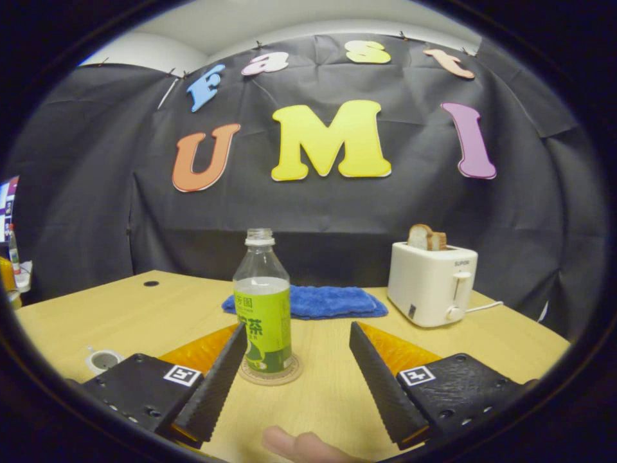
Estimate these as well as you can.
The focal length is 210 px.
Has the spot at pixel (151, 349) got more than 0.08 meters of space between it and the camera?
Yes
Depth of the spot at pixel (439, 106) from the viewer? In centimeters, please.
About 45 centimeters from the camera.
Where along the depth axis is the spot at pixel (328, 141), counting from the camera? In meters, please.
Close to 0.57 meters.
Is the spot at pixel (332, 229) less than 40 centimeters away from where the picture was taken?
No
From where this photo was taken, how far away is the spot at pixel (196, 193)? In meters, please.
Looks like 0.71 meters.
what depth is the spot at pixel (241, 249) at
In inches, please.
Roughly 26 inches from the viewpoint.
